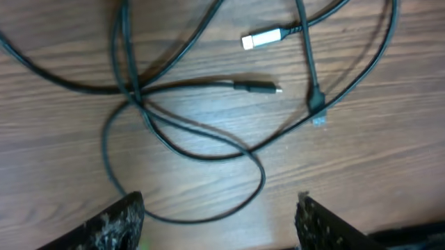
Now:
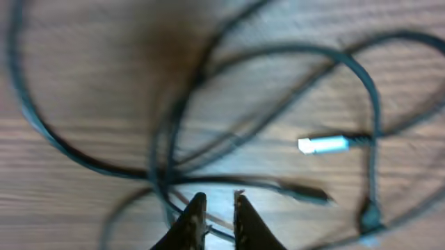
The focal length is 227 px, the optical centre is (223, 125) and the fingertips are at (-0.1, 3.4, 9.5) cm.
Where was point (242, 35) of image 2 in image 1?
out of view
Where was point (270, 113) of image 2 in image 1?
[204, 15]
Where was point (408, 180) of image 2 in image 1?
[347, 63]
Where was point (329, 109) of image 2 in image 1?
[262, 3]
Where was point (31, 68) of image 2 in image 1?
out of view
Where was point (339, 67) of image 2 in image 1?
out of view
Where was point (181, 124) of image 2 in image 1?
[134, 38]
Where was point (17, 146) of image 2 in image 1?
[7, 80]
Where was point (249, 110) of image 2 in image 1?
[188, 16]
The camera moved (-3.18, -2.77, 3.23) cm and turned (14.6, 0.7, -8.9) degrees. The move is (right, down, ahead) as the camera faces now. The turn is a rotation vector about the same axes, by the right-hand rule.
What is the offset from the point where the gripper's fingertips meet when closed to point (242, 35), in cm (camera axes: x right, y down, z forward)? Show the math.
Same point in image 1: out of view, so can't triangulate
Depth ≈ 12.1 cm
Right of the camera = (x - centre x) · depth / focal length = (242 - 223) · 12.1 / 227 = 1.0 cm
Down from the camera = (y - centre y) · depth / focal length = (35 - 125) · 12.1 / 227 = -4.8 cm
Offset = (right, down, depth) - fingertips = (1.0, -4.8, 12.1) - (-0.1, 3.4, 9.5) = (1.1, -8.2, 2.6) cm
If I closed now, would that point be between the fingertips? no
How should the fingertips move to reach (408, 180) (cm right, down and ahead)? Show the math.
Same point in image 1: (347, 63)
Lens distortion: small
With the camera's turn undone = (347, 63) rotated by (-14.6, -0.7, 8.9) degrees = (344, 141)
Disparity in x = 344 - 408 = -64 px
Pixels from centre = 344 - 223 = 121 px
Depth = (focal length · move right - pixels from centre · move ahead) / disparity = (227 · (-3.18) - 121 · 3.23) / (-64) = (-721.86 - 390.83) / (-64) = -1112.69 / (-64) = 17.4 cm
Right of the camera ≈ 14.4 cm
Down from the camera ≈ 4.3 cm
Offset = (right, down, depth) - fingertips = (14.4, 4.3, 17.4) - (-0.1, 3.4, 9.5) = (14.5, 0.9, 7.9) cm
If I closed now, would that point be between the fingertips? no
